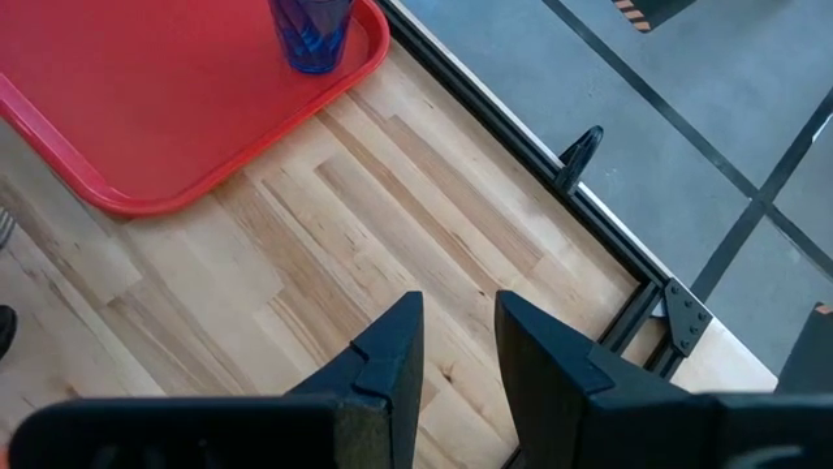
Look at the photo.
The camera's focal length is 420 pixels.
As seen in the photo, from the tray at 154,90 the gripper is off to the right.
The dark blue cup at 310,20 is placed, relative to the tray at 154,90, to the right in this shot.
